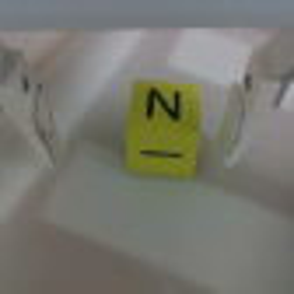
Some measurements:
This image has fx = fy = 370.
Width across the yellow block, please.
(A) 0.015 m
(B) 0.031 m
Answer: (B)
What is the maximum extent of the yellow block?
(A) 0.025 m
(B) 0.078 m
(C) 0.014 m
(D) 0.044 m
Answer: (D)
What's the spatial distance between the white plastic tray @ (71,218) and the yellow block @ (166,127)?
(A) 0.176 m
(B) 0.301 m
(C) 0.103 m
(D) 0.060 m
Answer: (D)
